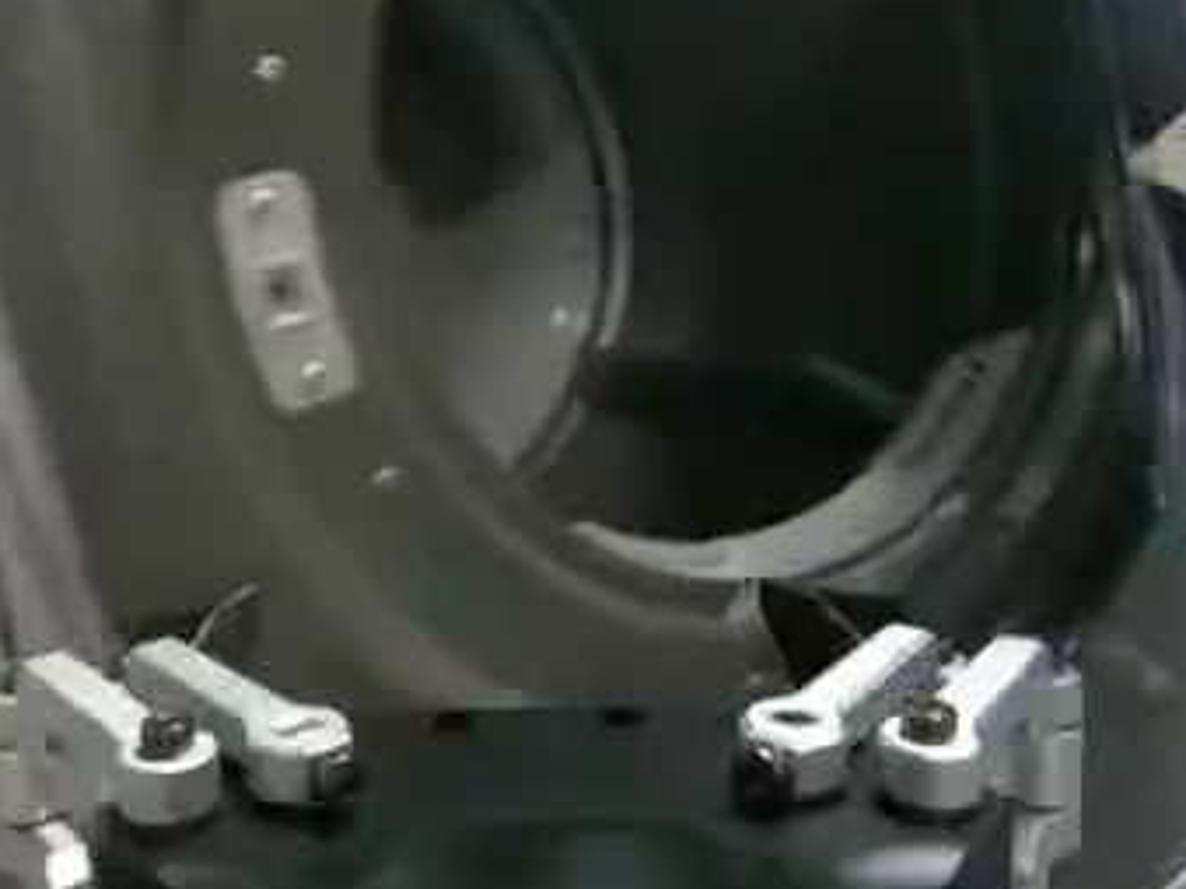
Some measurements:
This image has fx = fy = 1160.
In the real world, the longest dimension of the latch plate seen at (285, 288) is about 8.5 cm.
The span of the latch plate seen at (285, 288) from edge to edge is 3.4 cm.
The latch plate seen at (285, 288) lies at roughly 41.4 cm from the camera.
